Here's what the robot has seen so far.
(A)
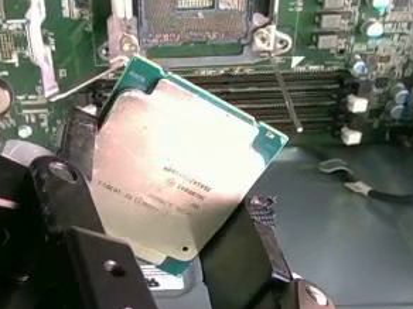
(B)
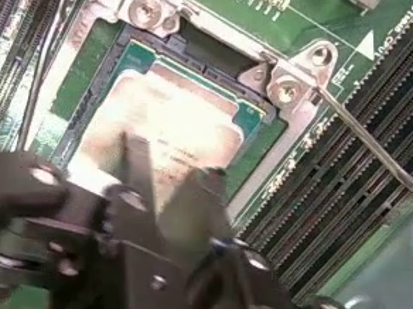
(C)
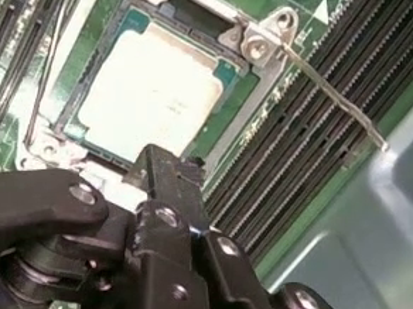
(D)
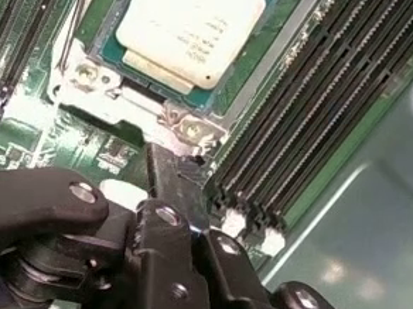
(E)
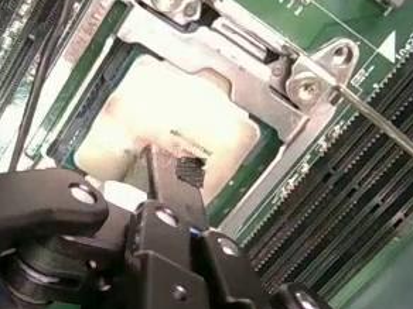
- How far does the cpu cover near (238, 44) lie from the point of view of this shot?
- 155 millimetres
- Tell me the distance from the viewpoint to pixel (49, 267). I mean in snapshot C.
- 103 millimetres
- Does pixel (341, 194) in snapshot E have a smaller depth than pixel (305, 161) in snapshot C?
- yes
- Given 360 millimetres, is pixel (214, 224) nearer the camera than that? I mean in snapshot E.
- yes
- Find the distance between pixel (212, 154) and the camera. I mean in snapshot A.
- 144 millimetres
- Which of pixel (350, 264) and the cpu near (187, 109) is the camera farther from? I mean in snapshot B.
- pixel (350, 264)
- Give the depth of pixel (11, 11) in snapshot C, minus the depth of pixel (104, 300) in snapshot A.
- 111 millimetres
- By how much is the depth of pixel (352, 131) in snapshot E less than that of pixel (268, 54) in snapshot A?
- 137 millimetres
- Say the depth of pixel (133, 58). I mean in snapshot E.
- 152 millimetres
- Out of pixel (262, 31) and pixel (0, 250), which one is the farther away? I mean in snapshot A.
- pixel (262, 31)
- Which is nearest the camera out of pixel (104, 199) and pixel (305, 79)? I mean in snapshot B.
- pixel (104, 199)
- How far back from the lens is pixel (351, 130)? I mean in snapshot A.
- 329 millimetres
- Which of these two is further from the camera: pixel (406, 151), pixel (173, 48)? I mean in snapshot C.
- pixel (406, 151)
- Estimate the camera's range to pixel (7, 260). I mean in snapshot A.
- 104 millimetres
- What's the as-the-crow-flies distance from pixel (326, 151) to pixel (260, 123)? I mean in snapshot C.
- 29 millimetres
